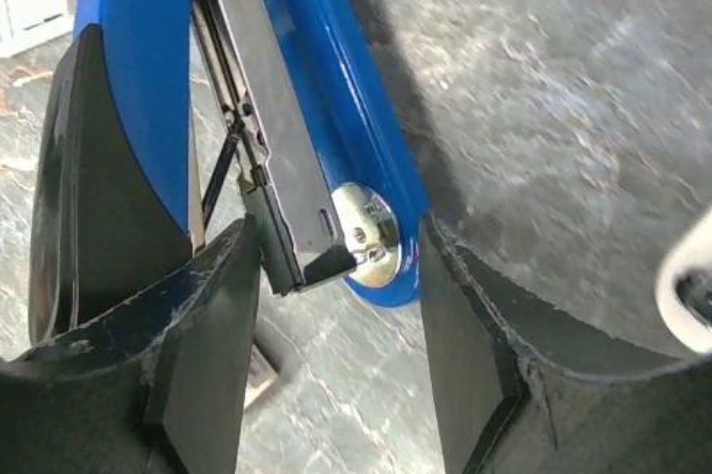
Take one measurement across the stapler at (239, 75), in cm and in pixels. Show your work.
Physical size ≈ 7.6 cm
Endpoints: (54, 75), (378, 75)
Size in pixels = 378 − 54 = 324 px
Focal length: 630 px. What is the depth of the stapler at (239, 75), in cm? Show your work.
Distance = focal length × physical size / size in pixels = 630 × 7.6 / 324 = 14.8 cm
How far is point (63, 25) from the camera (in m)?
0.223
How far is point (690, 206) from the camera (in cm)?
14.0
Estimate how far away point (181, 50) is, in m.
0.134
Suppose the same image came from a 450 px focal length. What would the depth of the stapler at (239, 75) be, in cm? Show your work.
Distance = focal length × physical size / size in pixels = 450 × 7.6 / 324 = 10.6 cm
